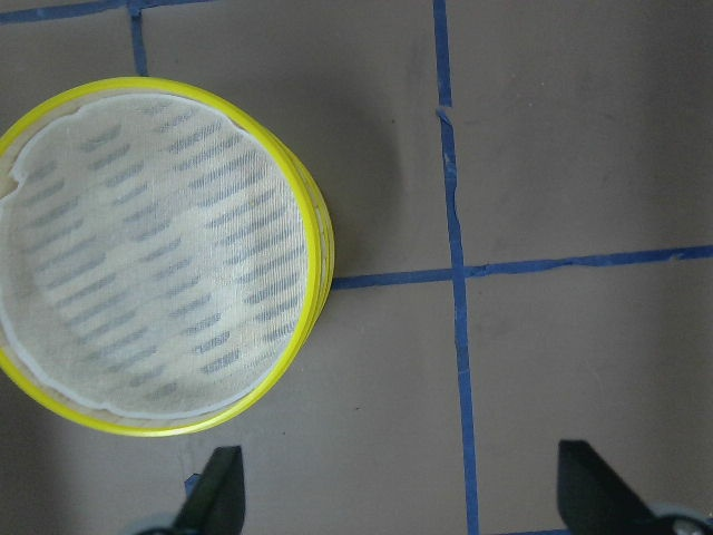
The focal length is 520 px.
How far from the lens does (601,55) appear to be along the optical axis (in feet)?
1.340

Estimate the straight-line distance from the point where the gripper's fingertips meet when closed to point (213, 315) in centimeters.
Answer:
22.1

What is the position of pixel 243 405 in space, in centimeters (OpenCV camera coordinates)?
(-7.2, 8.6, 32.2)

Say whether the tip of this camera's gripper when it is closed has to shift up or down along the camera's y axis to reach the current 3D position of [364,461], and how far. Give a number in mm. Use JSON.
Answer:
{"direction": "down", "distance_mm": 112}

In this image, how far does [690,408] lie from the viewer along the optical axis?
1.440 feet

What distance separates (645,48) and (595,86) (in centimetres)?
4.8

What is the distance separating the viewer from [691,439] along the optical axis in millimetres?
442

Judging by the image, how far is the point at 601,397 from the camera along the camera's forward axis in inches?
17.32

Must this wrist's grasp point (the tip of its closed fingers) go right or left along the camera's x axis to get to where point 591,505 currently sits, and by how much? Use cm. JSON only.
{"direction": "right", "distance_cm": 4.4}

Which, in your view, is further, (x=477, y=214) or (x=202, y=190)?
(x=477, y=214)

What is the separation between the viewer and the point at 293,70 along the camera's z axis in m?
0.416

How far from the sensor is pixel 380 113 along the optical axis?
0.418 m

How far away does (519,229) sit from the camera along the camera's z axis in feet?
1.396

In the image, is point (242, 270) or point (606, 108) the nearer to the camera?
point (242, 270)

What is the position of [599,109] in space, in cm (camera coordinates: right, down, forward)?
(19.2, -12.6, 41.3)

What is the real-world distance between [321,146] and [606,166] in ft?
0.758

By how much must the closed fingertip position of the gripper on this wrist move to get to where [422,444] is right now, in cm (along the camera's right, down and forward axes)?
(4.4, 9.5, 28.9)

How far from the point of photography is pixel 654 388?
43.8 cm

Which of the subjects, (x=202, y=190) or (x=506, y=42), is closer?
(x=202, y=190)

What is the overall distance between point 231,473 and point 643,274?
401 millimetres

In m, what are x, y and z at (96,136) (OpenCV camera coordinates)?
(-0.170, -0.085, 0.334)

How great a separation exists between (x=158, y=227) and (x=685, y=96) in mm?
414

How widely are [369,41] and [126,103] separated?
0.193 m

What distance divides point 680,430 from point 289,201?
383 mm

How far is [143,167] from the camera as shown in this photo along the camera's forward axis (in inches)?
13.42
